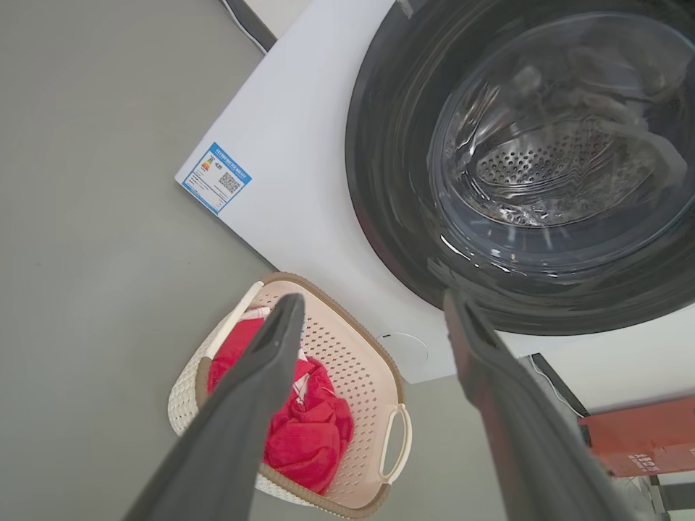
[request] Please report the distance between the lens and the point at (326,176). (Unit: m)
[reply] 0.53m
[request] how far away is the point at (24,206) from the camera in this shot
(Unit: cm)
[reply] 45cm
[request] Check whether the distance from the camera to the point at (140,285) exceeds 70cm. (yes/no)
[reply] no
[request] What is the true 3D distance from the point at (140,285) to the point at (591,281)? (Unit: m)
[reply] 0.65m
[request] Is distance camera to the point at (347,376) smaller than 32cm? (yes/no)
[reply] no
